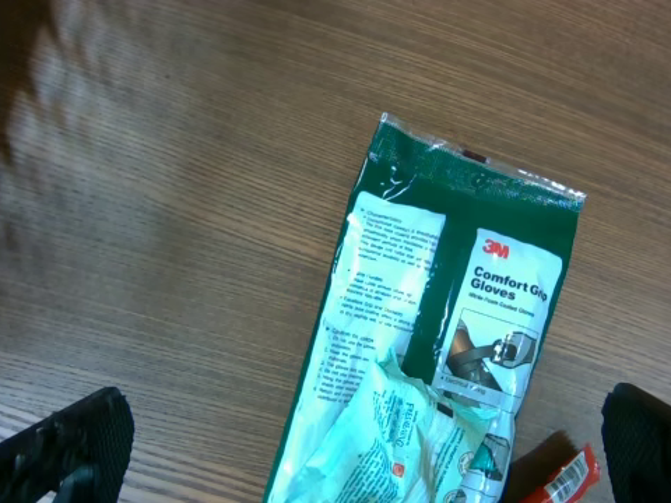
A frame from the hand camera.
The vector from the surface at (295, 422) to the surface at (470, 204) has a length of 152 mm.
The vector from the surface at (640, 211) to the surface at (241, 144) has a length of 249 mm.
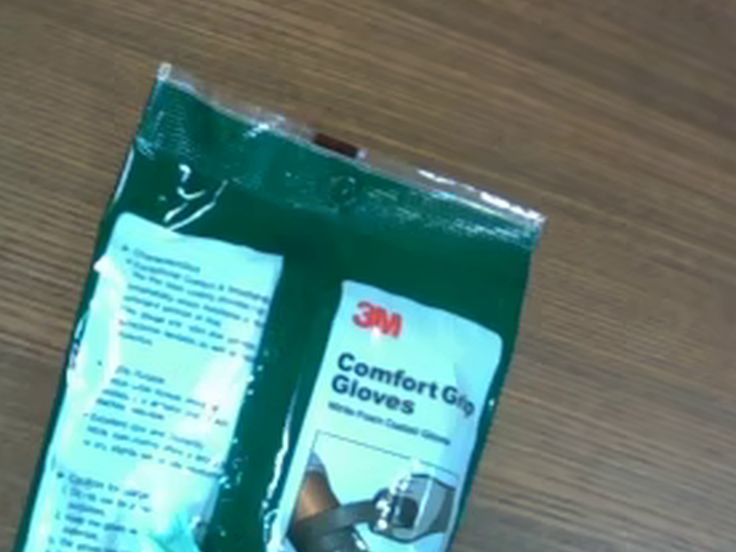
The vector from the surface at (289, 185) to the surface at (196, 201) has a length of 30 mm.
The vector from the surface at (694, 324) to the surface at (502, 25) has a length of 122 mm.
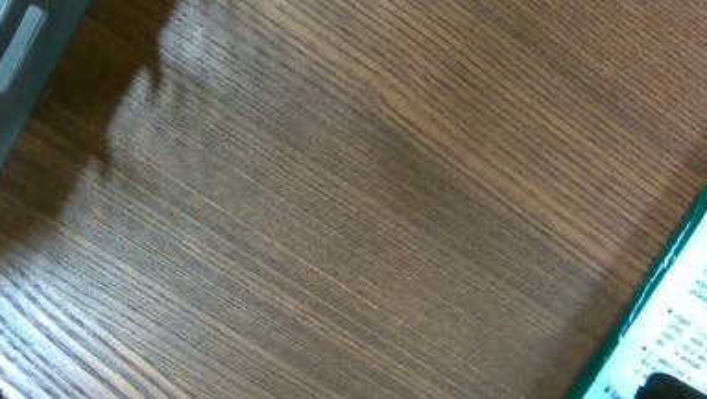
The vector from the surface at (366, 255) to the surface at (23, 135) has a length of 129 mm.
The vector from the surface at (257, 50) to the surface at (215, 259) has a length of 75 mm.
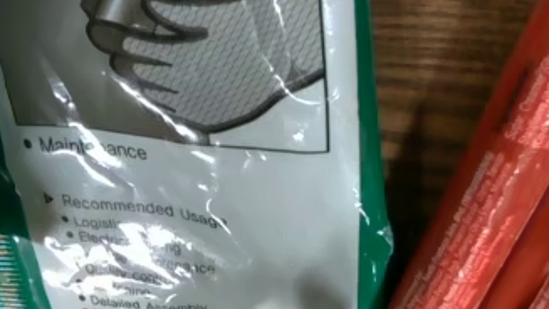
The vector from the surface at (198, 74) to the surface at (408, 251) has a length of 51 mm.
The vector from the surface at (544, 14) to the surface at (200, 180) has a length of 55 mm.
